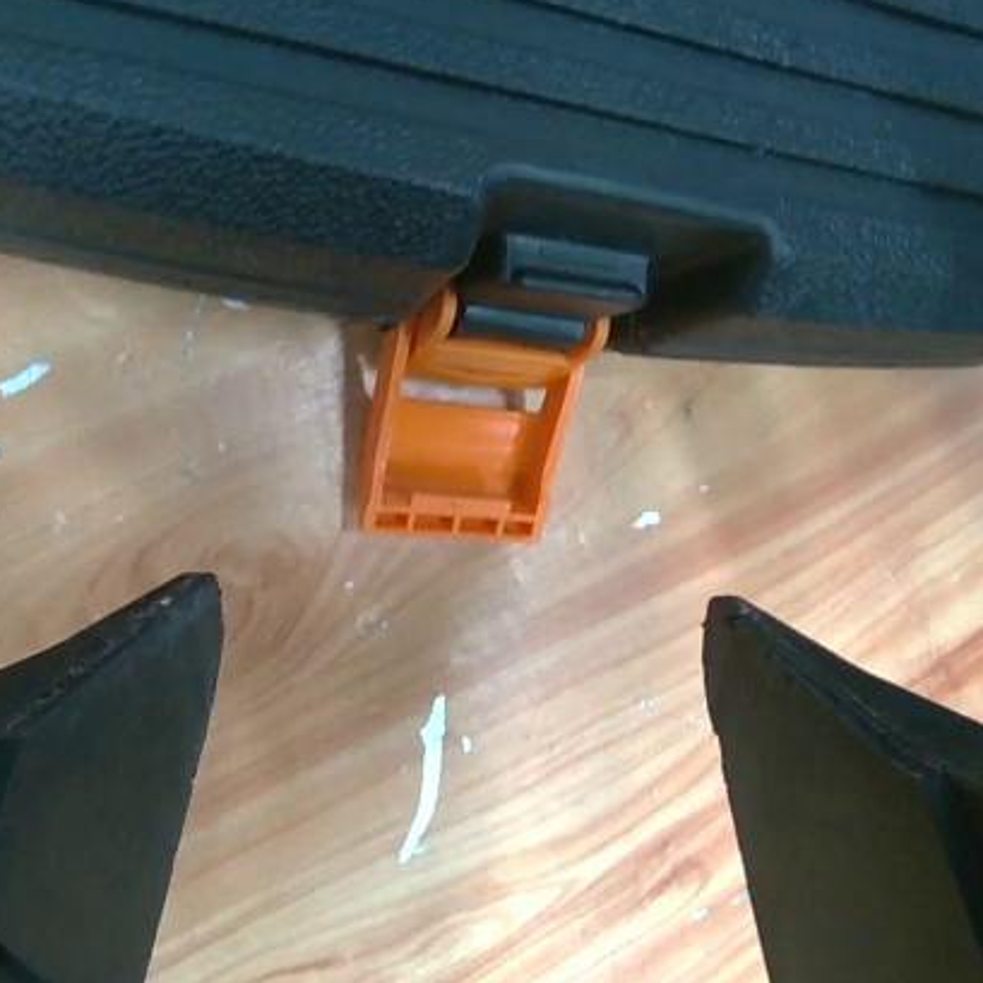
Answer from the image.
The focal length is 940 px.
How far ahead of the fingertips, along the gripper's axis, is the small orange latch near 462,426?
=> 4.4 cm.
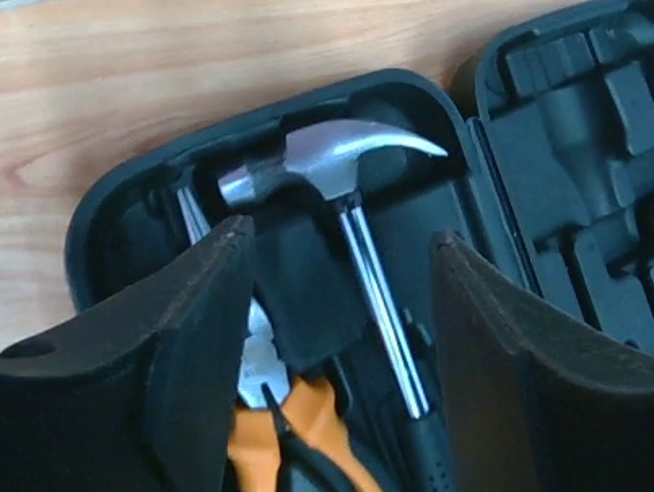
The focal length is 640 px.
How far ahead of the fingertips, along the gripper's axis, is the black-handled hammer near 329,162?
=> 4.8 cm.
